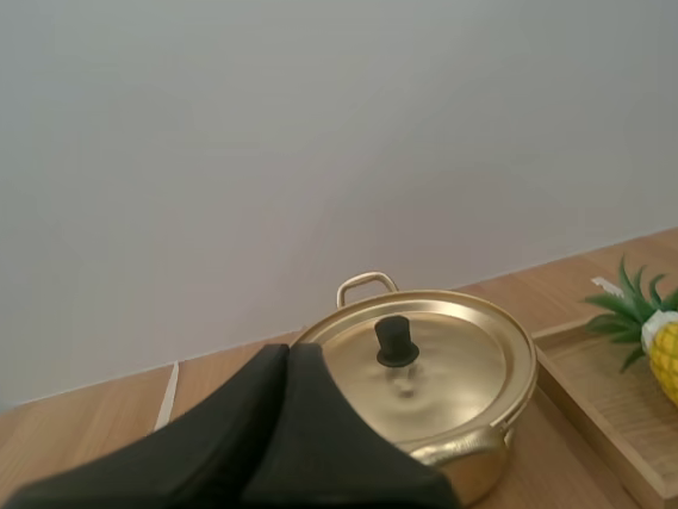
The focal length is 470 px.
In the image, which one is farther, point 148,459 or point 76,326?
point 76,326

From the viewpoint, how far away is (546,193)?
1.649 feet

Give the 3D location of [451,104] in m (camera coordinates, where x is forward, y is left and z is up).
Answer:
(0.454, -0.110, 0.147)

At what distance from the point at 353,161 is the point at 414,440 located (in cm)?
29.3

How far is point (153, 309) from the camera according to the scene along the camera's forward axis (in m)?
0.492

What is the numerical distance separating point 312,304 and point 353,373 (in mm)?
220

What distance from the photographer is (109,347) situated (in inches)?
19.71

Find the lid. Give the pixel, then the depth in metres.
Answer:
[456, 362], 0.286 metres

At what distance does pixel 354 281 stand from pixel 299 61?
0.206 meters

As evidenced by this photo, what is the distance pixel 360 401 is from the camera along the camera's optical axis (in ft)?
0.910

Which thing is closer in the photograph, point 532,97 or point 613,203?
point 532,97

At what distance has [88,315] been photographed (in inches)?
19.07

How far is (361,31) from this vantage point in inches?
16.56

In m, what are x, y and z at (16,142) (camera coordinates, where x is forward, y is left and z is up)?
(0.415, 0.288, 0.100)

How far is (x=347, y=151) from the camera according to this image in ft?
1.503

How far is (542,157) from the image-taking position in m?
0.487

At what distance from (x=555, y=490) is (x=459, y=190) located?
0.301 meters

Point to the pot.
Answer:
(471, 465)
